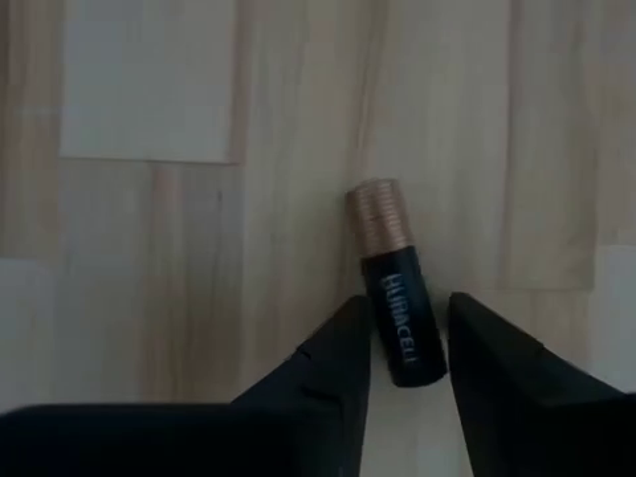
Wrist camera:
<question>What is the maximum extent of the Duracell battery at 398,293? Round it.</question>
<answer>0.05 meters</answer>
<question>Would you say the Duracell battery at 398,293 is wider than 0.03 meters?</question>
<answer>no</answer>
